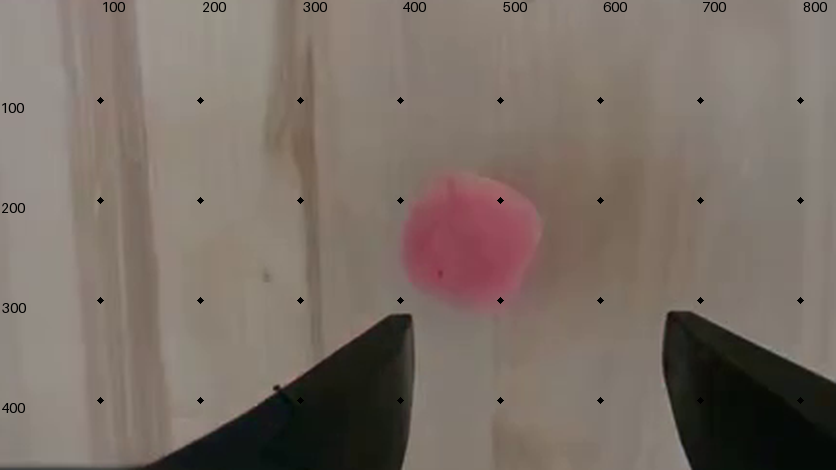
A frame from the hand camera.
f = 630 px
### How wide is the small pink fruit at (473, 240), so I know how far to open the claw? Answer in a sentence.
A gripper closing on the small pink fruit at (473, 240) needs an opening of about 3.3 cm.

